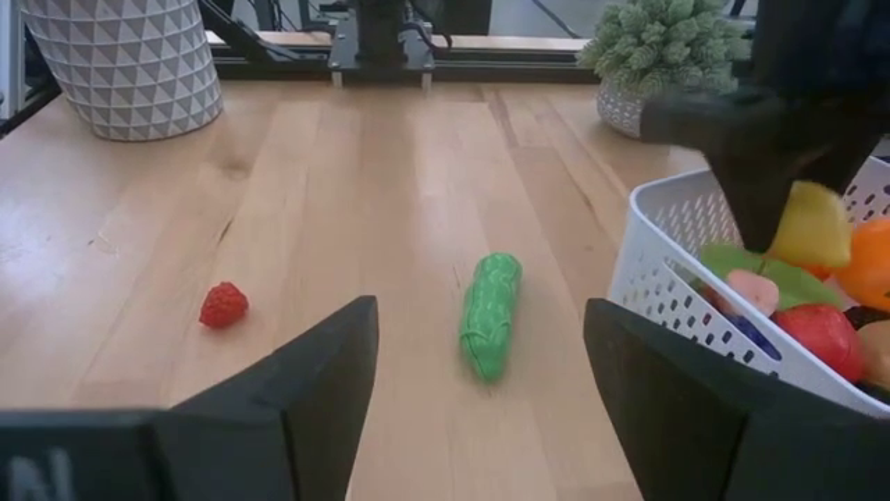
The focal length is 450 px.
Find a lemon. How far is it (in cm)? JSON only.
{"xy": [810, 226], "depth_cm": 23.8}
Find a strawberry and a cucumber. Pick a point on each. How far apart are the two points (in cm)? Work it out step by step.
Strawberry: pixel (224, 305), depth ≈ 26.1 cm
Cucumber: pixel (490, 313), depth ≈ 25.6 cm
Gap across the image ≈ 15.4 cm
Depth gap = 26.1 − 25.6 = 0.5 cm
Straight-line distance = √(gap across the image² + depth gap²) = √(15.4² + 0.5²) = 15.4 cm
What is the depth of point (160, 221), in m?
0.337
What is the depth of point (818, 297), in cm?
26.8
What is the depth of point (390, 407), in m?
0.238
